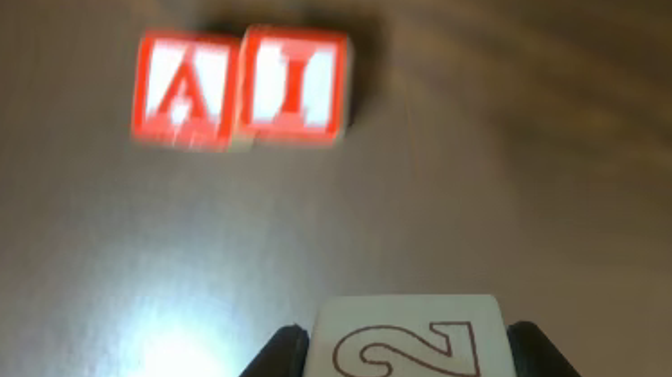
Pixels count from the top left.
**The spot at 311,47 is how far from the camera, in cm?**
16.9 cm

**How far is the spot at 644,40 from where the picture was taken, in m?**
0.188 m

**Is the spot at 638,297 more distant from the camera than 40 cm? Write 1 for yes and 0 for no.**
0

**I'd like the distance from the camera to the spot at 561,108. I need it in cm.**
19.3 cm

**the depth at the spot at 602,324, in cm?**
19.9 cm

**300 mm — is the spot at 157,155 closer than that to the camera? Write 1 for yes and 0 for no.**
1

